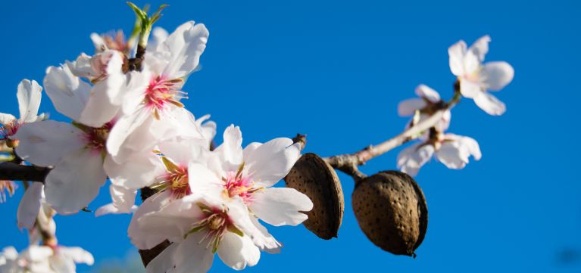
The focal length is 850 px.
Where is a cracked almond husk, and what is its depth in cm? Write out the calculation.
Position in the image: (319, 193)
Edge pixels: (304, 153), (333, 237)
Span in pixels = sqrt((333 - 304)^2 + (237 - 153)^2) = 89 px
Physical span: about 2.9 cm
Distance = focal length * physical span / span in pixels = 850 * 2.9 / 89 = 27.7 cm
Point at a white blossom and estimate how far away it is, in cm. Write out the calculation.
Position in the image: (158, 92)
Edge pixels: (117, 162), (196, 24)
Span in pixels = sqrt((196 - 117)^2 + (162 - 24)^2) = 159 px
Physical span: about 4.5 cm
Distance = focal length * physical span / span in pixels = 850 * 4.5 / 159 = 24.1 cm
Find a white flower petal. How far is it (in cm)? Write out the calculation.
Position in the image: (104, 94)
Edge pixels: (92, 126), (120, 54)
Span in pixels = sqrt((120 - 92)^2 + (126 - 54)^2) = 77 px
Physical span: about 2.1 cm
Distance = focal length * physical span / span in pixels = 850 * 2.1 / 77 = 23.2 cm
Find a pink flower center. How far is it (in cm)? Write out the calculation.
Position in the image: (213, 225)
Edge pixels: (194, 223), (242, 231)
Span in pixels = sqrt((242 - 194)^2 + (231 - 223)^2) = 49 px
Physical span: about 1.4 cm
Distance = focal length * physical span / span in pixels = 850 * 1.4 / 49 = 24.3 cm
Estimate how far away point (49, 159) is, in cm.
23.9
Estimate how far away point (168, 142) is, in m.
0.237
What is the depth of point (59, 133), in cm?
23.9
